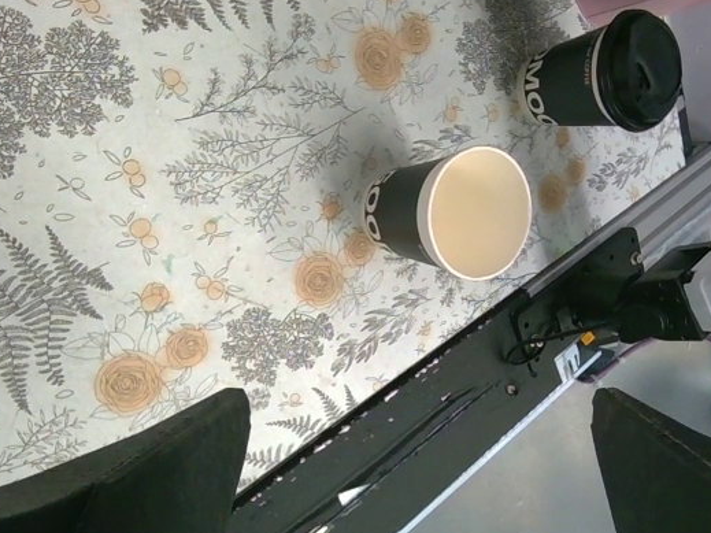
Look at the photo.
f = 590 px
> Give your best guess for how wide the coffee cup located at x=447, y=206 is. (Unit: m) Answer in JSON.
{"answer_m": 0.078}
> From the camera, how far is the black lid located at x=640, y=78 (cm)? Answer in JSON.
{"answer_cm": 44.6}
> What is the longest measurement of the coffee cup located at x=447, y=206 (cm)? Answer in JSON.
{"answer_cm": 11.3}
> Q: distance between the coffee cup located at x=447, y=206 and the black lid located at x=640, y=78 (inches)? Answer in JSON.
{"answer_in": 7.8}
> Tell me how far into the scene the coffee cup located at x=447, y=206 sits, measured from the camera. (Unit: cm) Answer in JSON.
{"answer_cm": 37.9}
